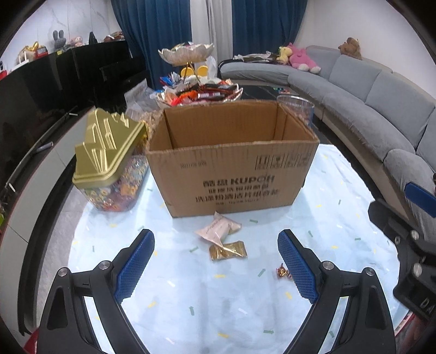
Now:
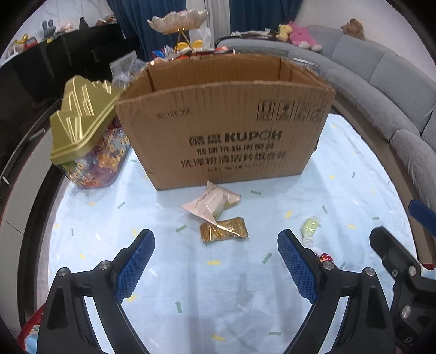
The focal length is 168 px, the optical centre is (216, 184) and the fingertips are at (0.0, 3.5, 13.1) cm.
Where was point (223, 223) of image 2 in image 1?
[228, 246]
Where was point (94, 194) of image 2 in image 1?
[114, 217]
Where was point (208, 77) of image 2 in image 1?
[216, 122]
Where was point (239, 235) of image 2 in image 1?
[240, 255]
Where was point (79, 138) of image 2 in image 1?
[105, 169]
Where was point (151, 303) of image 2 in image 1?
[168, 308]
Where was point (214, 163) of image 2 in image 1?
[221, 199]
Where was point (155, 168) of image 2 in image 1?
[173, 202]
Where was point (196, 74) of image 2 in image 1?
[205, 119]
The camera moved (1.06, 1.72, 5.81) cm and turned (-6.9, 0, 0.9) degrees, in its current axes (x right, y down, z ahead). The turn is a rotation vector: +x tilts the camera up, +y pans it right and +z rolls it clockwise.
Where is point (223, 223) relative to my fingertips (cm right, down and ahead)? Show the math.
In image 1: (228, 246)
Lens distortion: small
Corrected for the turn = (228, 246) rotated by (6.9, 0, -0.9) degrees = (228, 224)
Disparity in x = 228 - 223 = 5 px, too small to triangulate
Depth by eye ≈ 20.0 cm
Right of the camera = (x - centre x) × depth / focal length = (223 - 216) × 20.0 / 168 = 0.8 cm
Down from the camera = (y - centre y) × depth / focal length = (223 - 184) × 20.0 / 168 = 4.6 cm
Offset = (right, down, depth) - fingertips = (0.8, 4.6, 20.0) - (0.0, 3.5, 13.1) = (0.8, 1.1, 6.9) cm
Between the fingers? no
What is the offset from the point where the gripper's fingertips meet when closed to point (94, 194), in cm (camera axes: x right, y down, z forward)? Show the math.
In image 1: (114, 217)
Lens distortion: too large to triangulate
Depth by eye ≈ 25.0 cm
Right of the camera ≈ -22.5 cm
Down from the camera ≈ 1.7 cm
Offset = (right, down, depth) - fingertips = (-22.5, 1.7, 25.0) - (0.0, 3.5, 13.1) = (-22.5, -1.8, 11.9) cm
Between the fingers? no
